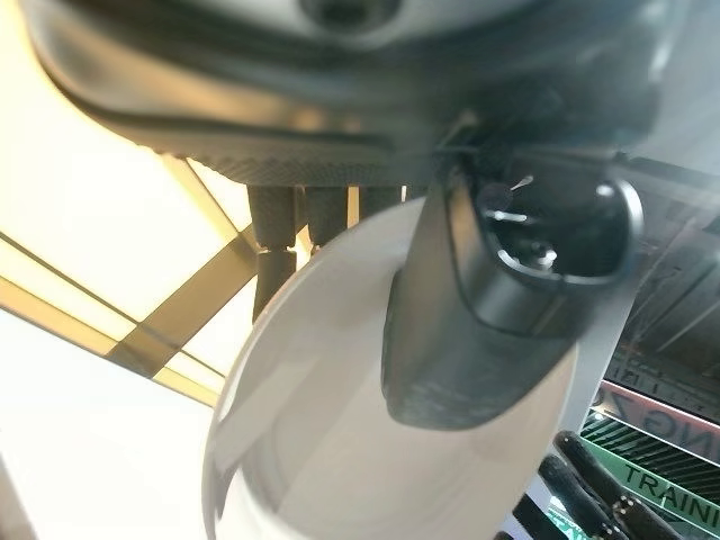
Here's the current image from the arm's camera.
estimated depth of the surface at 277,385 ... 97 mm.
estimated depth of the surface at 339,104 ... 51 mm.
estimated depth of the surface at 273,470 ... 107 mm.
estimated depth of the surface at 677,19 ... 46 mm.
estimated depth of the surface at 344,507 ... 129 mm.
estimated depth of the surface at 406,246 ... 94 mm.
